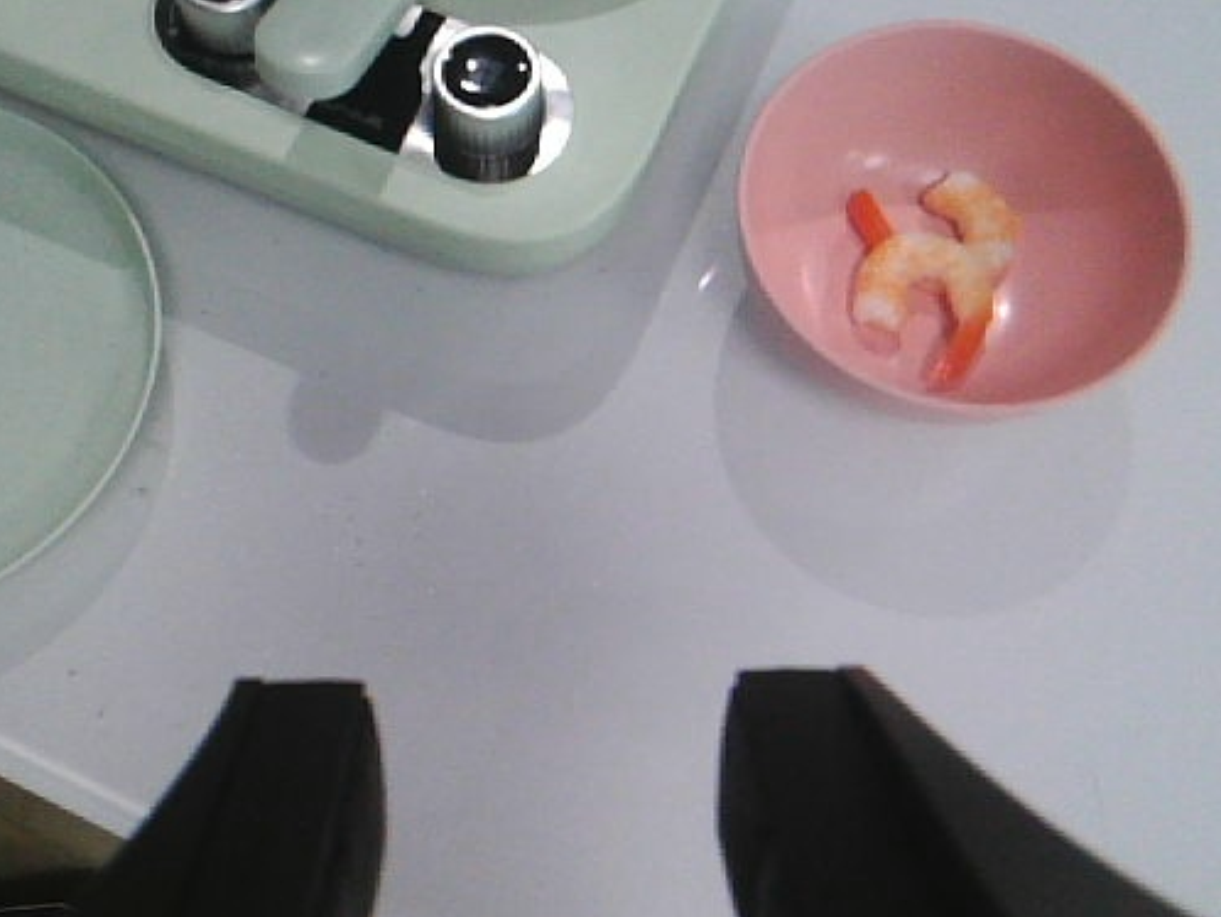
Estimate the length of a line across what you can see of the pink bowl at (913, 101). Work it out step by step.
Physical size ≈ 13.2 cm
Edges: (746, 151), (1179, 284)
Size in pixels = √((1179 - 746)² + (284 - 151)²) = 453 px
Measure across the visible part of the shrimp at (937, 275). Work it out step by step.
Physical size ≈ 4.2 cm
Edges: (868, 251), (993, 294)
Size in pixels = √((993 - 868)² + (294 - 251)²) = 132 px
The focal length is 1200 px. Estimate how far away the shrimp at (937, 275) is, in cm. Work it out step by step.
Depth = focal length × physical size / size in pixels = 1200 × 4.2 / 132 = 38.2 cm
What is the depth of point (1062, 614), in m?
0.381
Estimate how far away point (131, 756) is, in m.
0.360
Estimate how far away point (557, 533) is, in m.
0.386
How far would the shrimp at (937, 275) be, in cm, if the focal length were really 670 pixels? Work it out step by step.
Depth = focal length × physical size / size in pixels = 670 × 4.2 / 132 = 21.3 cm
